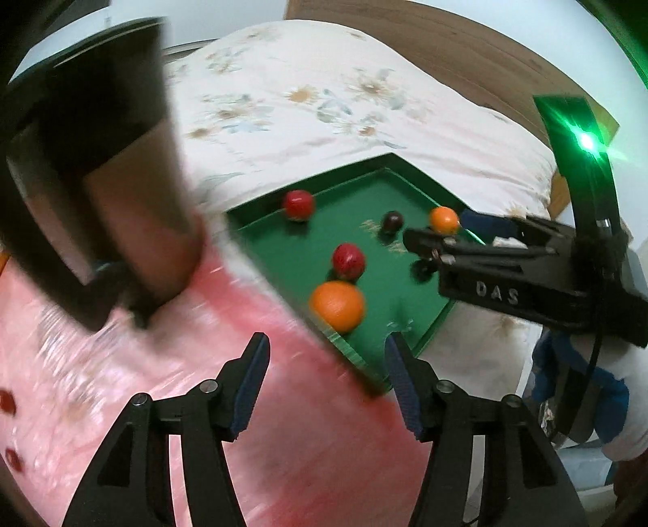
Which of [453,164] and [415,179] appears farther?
[453,164]

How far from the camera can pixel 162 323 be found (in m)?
0.186

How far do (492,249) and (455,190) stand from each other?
0.343m

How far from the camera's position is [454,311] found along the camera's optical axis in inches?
9.61

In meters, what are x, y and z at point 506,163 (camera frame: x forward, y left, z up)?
(0.425, -0.425, 0.259)

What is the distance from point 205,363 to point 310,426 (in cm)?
9.3

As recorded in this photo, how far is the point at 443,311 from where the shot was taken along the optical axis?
0.745 ft

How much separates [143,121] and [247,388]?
15.4cm

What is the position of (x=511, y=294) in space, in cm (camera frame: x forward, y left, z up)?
(8.5, -8.0, -0.9)

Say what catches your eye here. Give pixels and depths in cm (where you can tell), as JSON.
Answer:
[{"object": "pink plastic bag", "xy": [121, 385]}, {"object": "tray", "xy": [405, 183], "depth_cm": 37.7}]

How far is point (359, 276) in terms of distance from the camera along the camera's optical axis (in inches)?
8.93

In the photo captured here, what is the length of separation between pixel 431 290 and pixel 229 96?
0.609 meters

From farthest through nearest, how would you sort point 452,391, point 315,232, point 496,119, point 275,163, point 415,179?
1. point 496,119
2. point 415,179
3. point 275,163
4. point 315,232
5. point 452,391

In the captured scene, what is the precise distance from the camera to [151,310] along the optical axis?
189 millimetres

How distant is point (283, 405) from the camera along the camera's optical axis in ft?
0.512

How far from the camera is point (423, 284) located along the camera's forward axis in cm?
25.9

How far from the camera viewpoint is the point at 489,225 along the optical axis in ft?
0.577

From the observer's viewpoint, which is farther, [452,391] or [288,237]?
[288,237]
